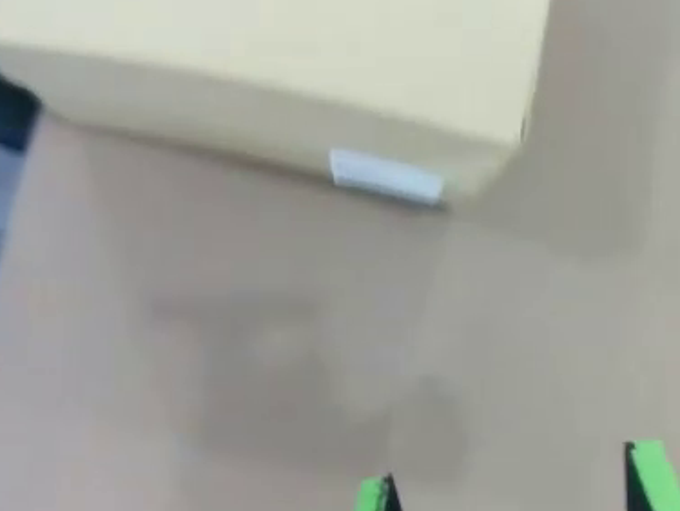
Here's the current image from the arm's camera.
Find the depth of the point at x=238, y=35.
22.3 cm.

Please give distance of the point at x=303, y=194 from the point at x=666, y=426.
24.1 cm.

depth from camera for the point at x=80, y=20
22.1 cm.

is the camera less than 20 cm away from the point at x=666, y=426
(yes/no)
No.

